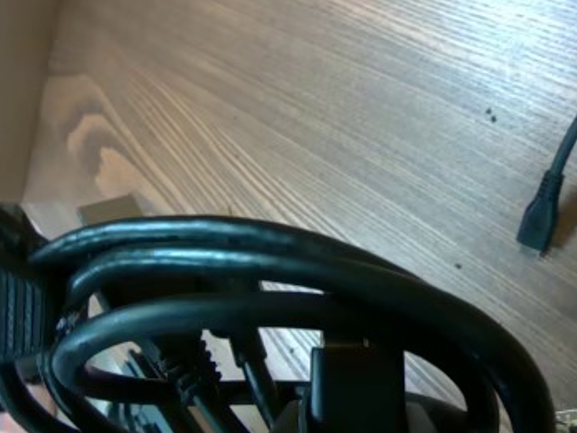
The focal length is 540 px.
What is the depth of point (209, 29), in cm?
44.8
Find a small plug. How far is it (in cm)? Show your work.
Pixel: (541, 213)
Endpoints: (530, 247), (557, 174)
Size in pixels = √((557 − 530)² + (247 − 174)²) = 78 px
Physical size ≈ 3.7 cm
Distance from the camera = focal length × physical size ÷ size in pixels = 540 × 3.7 ÷ 78 = 25.6 cm
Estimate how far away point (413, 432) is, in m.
0.080
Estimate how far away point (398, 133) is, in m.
0.320
